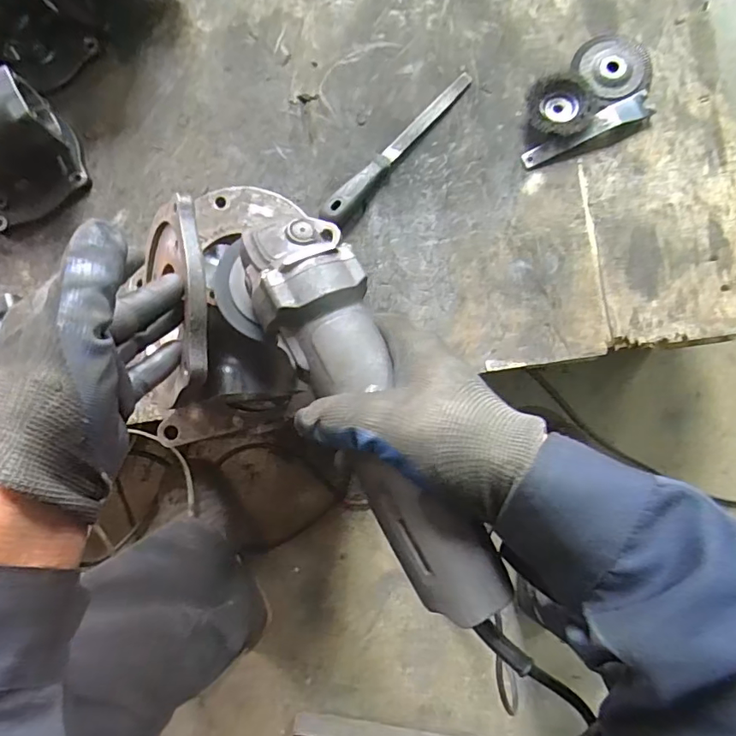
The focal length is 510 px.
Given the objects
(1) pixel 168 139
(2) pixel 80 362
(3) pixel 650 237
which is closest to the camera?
(2) pixel 80 362

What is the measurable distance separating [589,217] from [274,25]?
0.49m

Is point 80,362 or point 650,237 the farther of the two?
point 650,237

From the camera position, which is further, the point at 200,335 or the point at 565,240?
the point at 565,240

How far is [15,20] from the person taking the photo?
24.48 inches

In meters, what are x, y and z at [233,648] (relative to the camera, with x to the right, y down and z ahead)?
(-0.149, 0.311, 0.560)

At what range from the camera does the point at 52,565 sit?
0.23 metres

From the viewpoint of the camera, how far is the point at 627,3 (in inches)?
25.87

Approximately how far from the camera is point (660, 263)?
0.59 meters

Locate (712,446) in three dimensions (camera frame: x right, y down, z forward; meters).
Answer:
(0.494, 0.112, 0.725)

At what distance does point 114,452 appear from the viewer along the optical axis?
0.822ft

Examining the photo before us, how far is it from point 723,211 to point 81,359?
0.69 metres

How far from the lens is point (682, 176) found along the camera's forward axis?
2.022ft

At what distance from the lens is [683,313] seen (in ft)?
1.88

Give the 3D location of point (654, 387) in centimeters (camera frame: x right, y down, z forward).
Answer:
(41.4, 2.8, 73.0)

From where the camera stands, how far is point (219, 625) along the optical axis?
0.54m

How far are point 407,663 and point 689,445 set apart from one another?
0.51 m

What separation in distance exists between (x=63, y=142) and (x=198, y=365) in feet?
1.60

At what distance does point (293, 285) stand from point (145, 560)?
1.298 feet

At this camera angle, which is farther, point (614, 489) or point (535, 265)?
point (535, 265)

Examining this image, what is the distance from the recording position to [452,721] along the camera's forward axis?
0.70 m

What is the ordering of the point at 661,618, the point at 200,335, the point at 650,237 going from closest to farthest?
the point at 661,618 → the point at 200,335 → the point at 650,237

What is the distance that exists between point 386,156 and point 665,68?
1.218ft
